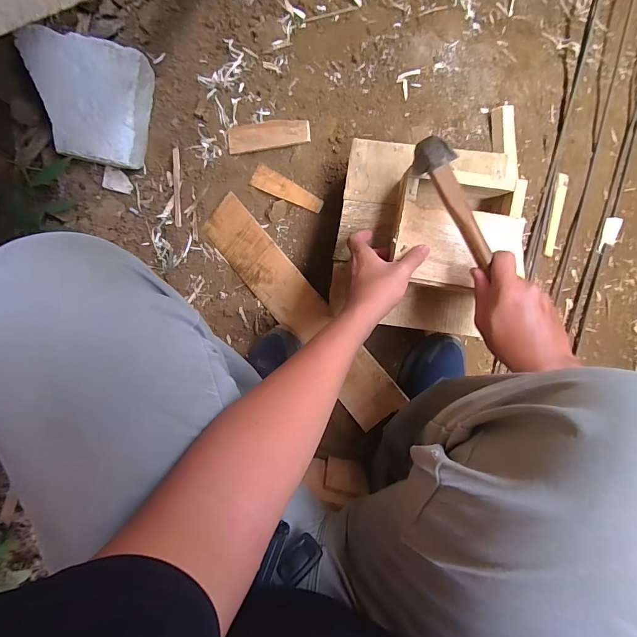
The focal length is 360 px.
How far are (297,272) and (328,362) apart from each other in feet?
1.065

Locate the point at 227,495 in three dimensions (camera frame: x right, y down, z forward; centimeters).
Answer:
(-5.9, 11.5, 23.3)

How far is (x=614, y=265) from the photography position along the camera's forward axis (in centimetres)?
70.7

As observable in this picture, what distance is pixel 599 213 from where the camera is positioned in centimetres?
69.5

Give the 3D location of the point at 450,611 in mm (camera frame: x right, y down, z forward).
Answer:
(84, 185, 225)

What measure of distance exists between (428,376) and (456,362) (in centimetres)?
5.3

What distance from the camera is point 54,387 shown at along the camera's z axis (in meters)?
0.221

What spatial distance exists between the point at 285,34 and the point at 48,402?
0.756 meters

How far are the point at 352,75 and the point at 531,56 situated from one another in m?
0.333

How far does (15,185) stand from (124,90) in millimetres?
283

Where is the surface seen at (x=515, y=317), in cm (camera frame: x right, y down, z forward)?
(20.5, -0.1, 37.2)

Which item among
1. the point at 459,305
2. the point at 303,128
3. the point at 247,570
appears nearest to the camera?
the point at 247,570

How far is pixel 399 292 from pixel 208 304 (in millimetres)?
390

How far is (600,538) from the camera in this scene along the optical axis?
153 mm

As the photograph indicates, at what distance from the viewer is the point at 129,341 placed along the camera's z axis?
0.788ft

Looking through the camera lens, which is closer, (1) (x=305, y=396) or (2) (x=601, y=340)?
(1) (x=305, y=396)

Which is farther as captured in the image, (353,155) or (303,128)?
(303,128)

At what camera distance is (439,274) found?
46.5 cm

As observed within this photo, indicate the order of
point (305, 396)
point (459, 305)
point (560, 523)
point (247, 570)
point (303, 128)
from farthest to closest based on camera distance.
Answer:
point (303, 128) > point (459, 305) > point (305, 396) > point (247, 570) > point (560, 523)

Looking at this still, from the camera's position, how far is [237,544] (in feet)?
0.739

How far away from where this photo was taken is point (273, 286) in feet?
2.140

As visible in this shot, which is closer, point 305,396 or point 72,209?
point 305,396

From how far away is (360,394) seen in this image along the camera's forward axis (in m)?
0.602
